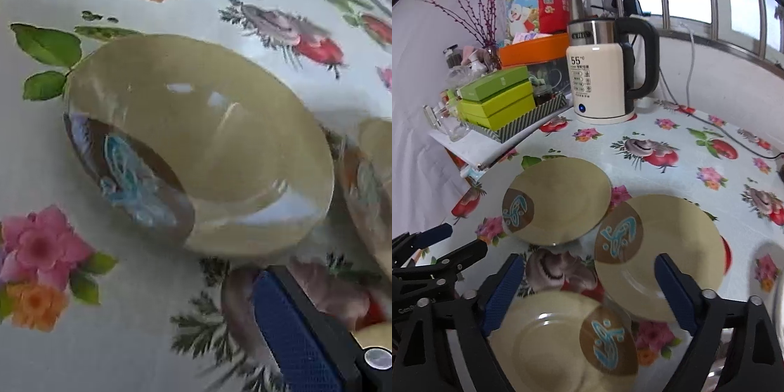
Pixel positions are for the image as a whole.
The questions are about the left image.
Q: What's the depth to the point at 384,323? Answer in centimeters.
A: Close to 19.6 cm.
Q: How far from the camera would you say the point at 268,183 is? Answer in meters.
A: I'd estimate 0.230 m.
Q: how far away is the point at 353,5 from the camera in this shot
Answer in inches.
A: Looks like 18.1 in.
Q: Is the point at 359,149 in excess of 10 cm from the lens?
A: yep
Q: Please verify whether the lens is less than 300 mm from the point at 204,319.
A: yep
